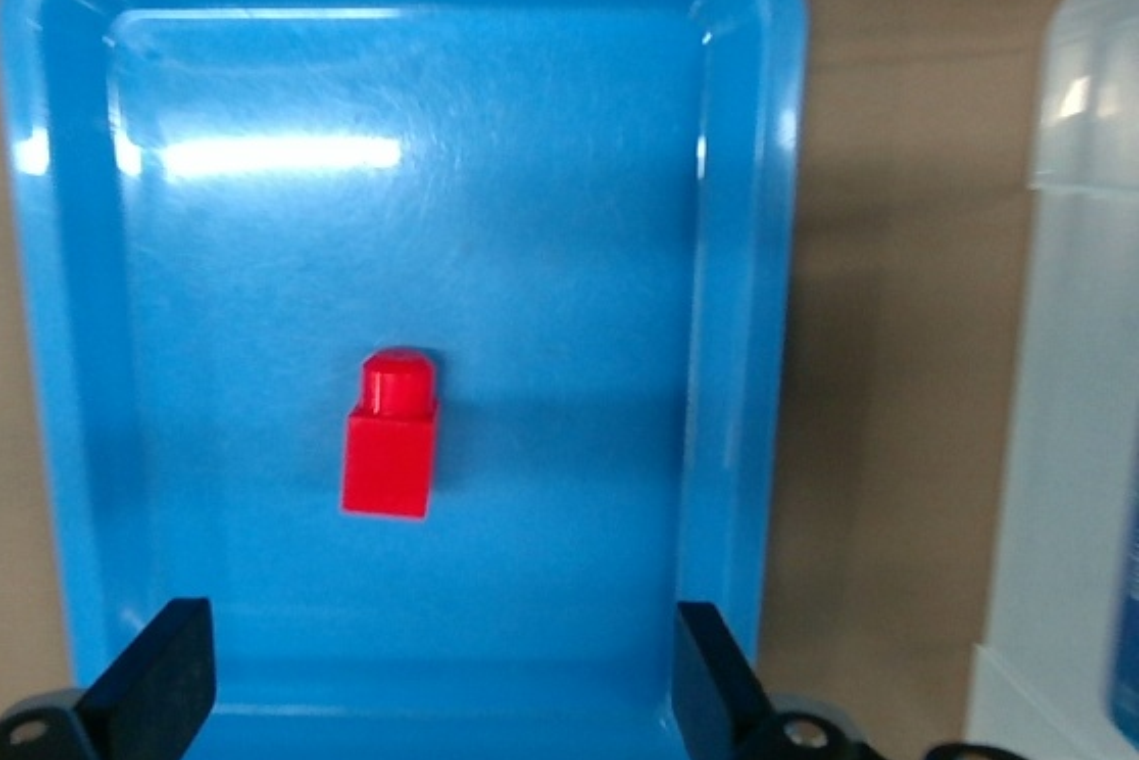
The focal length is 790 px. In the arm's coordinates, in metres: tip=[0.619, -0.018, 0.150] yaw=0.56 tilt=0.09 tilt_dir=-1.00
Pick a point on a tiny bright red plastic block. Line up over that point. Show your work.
Tiny bright red plastic block: pixel (392, 421)
Where the gripper would land: (465, 441)
Gap right in the picture ≈ -0.024 m
Gap up in the picture ≈ 0.016 m
Picture right, in the arm's axes = (cos(yaw), sin(yaw)) = (cos(0.56), sin(0.56)) = (0.847, 0.531)
Picture up, in the arm's axes = (-sin(yaw), cos(yaw)) = (-0.531, 0.847)
Move = gap right · picture right + gap up · picture up = -0.024 · (0.847, 0.531) + 0.016 · (-0.531, 0.847) = (-0.029, 0.001) m
Target = tip + move = (0.619, -0.018) + (-0.029, 0.001) = (0.590, -0.017) m
Distance to move = √((-0.029)² + 0.001²) = 0.029 m
Already lined up (within 0.02 m)? 0.029 ≥ 0.02, so no
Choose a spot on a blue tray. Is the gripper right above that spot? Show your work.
Blue tray: pixel (488, 141)
Where the gripper would land: (465, 441)
Gap right in the picture ≈ 0.012 m
Gap up in the picture ≈ 0.114 m
Picture right, in the arm's axes = (cos(yaw), sin(yaw)) = (cos(0.56), sin(0.56)) = (0.847, 0.531)
Picture up, in the arm's axes = (-sin(yaw), cos(yaw)) = (-0.531, 0.847)
Move = gap right · picture right + gap up · picture up = 0.012 · (0.847, 0.531) + 0.114 · (-0.531, 0.847) = (-0.050, 0.103) m
Target = tip + move = (0.619, -0.018) + (-0.050, 0.103) = (0.569, 0.085) m
Distance to move = √((-0.050)² + 0.103²) = 0.114 m
Lined up (within 0.02 m)? 0.114 ≥ 0.02, so no
